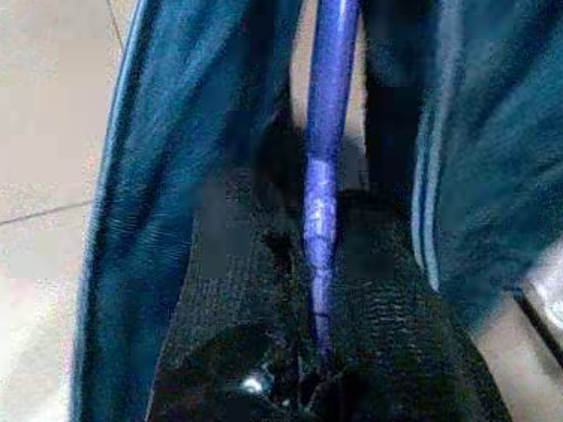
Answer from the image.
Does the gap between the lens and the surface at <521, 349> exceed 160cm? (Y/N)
N
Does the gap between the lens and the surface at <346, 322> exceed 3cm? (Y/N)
Y
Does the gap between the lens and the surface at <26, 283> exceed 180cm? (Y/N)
N
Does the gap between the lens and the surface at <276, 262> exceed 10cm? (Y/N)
N
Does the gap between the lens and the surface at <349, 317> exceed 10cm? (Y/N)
N
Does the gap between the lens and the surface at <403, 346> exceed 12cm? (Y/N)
N
